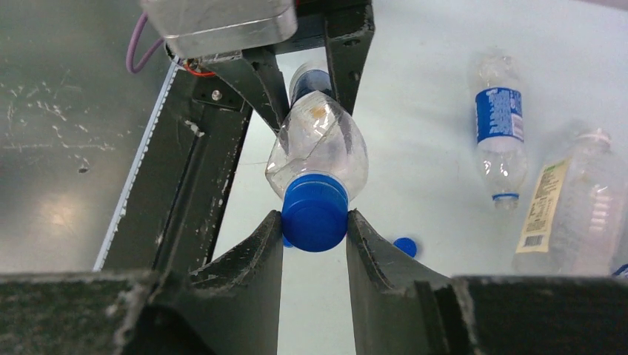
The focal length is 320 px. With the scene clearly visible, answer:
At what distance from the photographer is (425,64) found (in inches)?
20.04

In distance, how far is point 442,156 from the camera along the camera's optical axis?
465 mm

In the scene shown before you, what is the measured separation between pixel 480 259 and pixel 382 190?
0.525 ft

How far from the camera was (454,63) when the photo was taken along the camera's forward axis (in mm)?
515

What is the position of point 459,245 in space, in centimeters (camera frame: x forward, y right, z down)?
(42.9, 19.3, 9.1)

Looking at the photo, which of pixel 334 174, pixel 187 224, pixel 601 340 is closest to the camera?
pixel 601 340

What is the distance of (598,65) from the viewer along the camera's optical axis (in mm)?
538

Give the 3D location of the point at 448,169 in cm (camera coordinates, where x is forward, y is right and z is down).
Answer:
(46.0, 19.0, -1.2)

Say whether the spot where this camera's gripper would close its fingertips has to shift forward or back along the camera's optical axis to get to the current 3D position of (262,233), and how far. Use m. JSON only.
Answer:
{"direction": "back", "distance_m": 0.038}

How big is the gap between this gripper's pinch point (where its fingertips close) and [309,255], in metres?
0.274

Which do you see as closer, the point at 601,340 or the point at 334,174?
the point at 601,340

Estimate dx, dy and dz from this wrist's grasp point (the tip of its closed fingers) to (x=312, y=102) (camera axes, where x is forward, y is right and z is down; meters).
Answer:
(0.027, -0.002, -0.060)

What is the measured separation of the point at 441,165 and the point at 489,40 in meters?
0.252

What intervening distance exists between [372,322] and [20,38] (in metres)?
0.631

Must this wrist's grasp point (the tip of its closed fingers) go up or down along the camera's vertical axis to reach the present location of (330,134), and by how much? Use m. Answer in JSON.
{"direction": "up", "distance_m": 0.040}

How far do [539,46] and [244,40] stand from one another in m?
0.626

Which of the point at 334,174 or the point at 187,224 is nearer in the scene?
the point at 334,174

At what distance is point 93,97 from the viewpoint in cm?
44.3

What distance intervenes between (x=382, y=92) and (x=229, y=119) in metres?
0.232

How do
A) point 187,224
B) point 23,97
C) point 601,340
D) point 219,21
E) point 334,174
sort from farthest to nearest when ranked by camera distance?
point 23,97, point 187,224, point 334,174, point 219,21, point 601,340

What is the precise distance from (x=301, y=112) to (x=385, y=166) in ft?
0.980

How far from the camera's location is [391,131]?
470 mm

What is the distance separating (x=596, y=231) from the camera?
381mm

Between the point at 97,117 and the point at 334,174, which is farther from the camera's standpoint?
the point at 97,117

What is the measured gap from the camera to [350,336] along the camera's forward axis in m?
0.387

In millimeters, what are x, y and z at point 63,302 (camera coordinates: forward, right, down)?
(33, -27, 13)

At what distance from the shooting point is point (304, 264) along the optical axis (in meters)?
0.407
